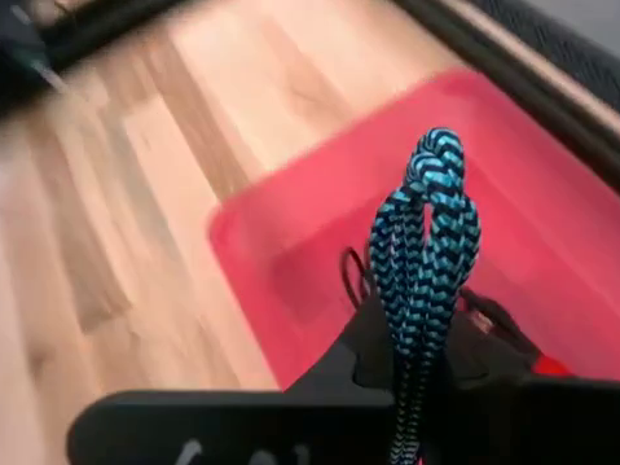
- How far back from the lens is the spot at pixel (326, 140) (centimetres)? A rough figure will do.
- approximately 36 centimetres
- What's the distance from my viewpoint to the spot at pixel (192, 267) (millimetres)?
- approximately 331 millimetres
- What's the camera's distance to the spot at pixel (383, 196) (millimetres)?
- approximately 318 millimetres
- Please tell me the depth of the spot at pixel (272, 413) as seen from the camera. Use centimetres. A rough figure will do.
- approximately 3 centimetres
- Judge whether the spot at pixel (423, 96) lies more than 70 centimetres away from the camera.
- no
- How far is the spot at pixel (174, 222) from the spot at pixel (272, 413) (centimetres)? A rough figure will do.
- approximately 34 centimetres
